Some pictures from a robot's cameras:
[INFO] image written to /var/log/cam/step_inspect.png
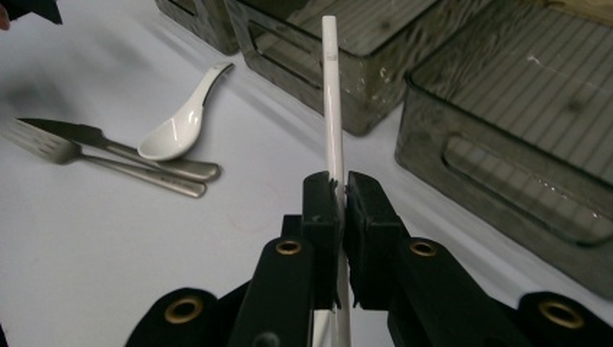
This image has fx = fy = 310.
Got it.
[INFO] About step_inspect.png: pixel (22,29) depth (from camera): 15.9 inches
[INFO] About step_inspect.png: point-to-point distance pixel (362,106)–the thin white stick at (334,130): 4.6 inches
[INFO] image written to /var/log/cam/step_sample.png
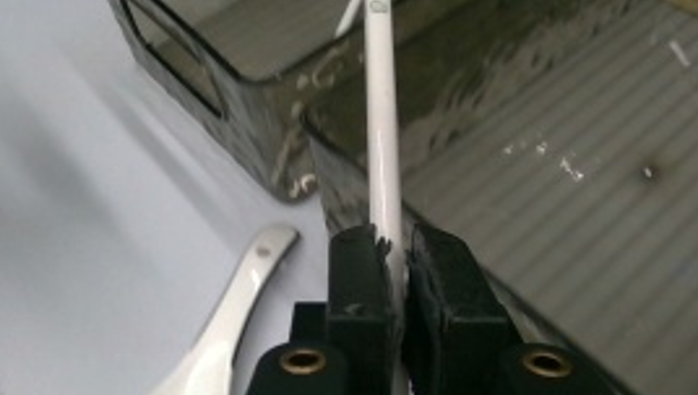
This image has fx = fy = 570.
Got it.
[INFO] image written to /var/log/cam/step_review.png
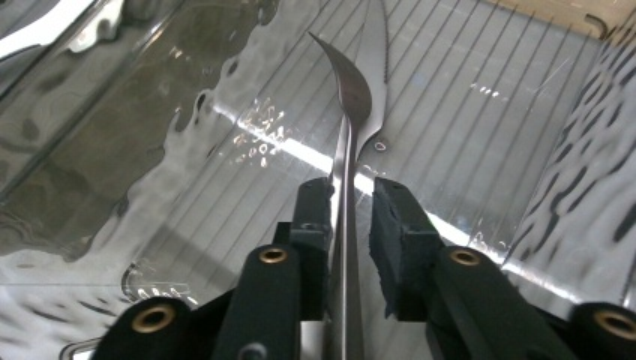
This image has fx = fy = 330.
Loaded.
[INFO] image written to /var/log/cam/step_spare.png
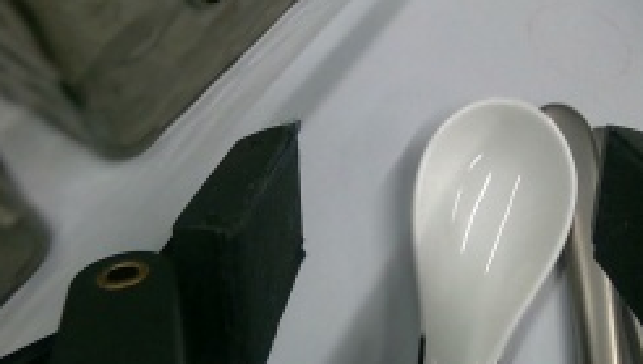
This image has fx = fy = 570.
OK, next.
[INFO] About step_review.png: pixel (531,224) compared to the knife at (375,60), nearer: pixel (531,224)
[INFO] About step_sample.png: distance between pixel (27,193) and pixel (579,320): 10.2 inches
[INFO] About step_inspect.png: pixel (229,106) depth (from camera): 11.1 inches
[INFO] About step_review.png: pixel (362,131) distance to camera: 6.7 inches
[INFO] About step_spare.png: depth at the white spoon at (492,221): 6.1 inches
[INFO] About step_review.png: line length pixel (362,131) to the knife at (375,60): 1.8 inches
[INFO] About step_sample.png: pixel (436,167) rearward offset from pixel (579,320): 1.9 inches
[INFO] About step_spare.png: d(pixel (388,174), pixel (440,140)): 0.7 inches
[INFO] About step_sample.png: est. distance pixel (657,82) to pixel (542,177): 3.5 inches
